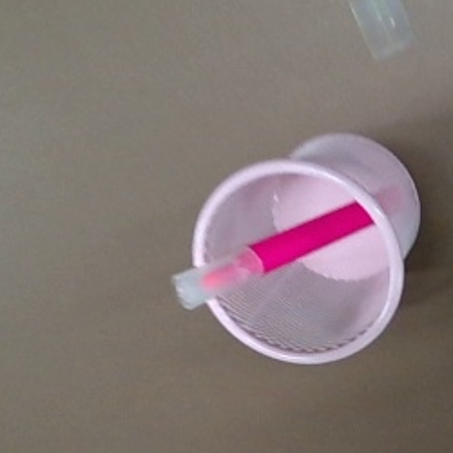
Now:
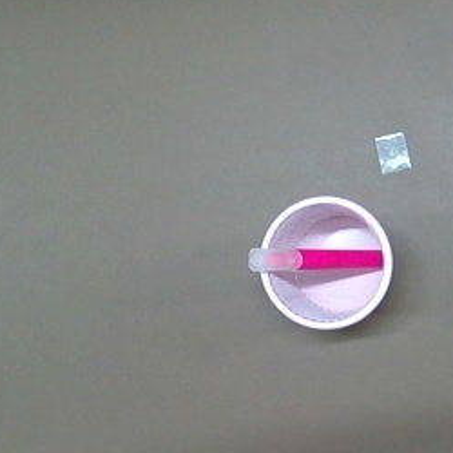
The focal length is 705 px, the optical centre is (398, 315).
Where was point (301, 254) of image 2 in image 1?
[258, 253]
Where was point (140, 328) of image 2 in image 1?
[108, 338]
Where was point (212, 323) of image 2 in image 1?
[193, 317]
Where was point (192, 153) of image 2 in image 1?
[89, 88]
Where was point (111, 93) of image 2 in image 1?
out of view
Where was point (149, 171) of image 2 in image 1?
[41, 128]
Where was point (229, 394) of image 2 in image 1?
[241, 398]
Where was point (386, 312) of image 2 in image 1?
[423, 266]
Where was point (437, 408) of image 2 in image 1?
out of view
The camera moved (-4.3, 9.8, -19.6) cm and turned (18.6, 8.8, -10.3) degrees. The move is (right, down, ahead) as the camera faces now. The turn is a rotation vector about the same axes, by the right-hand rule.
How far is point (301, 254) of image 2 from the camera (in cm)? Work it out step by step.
Match in image 1: (258, 253)
Lens distortion: small
With the camera's turn undone = (258, 253) rotated by (-18.6, -8.8, 10.3) degrees = (130, 450)
Shift in y = 450 - 254 = 196 px
Pixels from centre = 450 - 315 = 135 px
Depth = (focal length * move down - pixels from centre * move ahead) / shift = (705 * 9.8 - 135 * (-19.6)) / 196 = (6909 - (-2646)) / 196 = 9555 / 196 = 48.8 cm
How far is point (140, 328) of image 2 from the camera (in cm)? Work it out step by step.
Match in image 1: (108, 338)
Lens distortion: small
With the camera's turn undone = (108, 338) rotated by (-18.6, -8.8, 10.3) degrees = (-71, 517)
Shift in x = -71 - 140 = -211 px
Pixels from centre = -71 - 398 = -469 px
Depth = (focal length * move right - pixels from centre * move ahead) / shift = (705 * (-4.3) - (-469) * (-19.6)) / (-211) = (-3031.5 - 9192.4) / (-211) = -12223.9 / (-211) = 57.9 cm
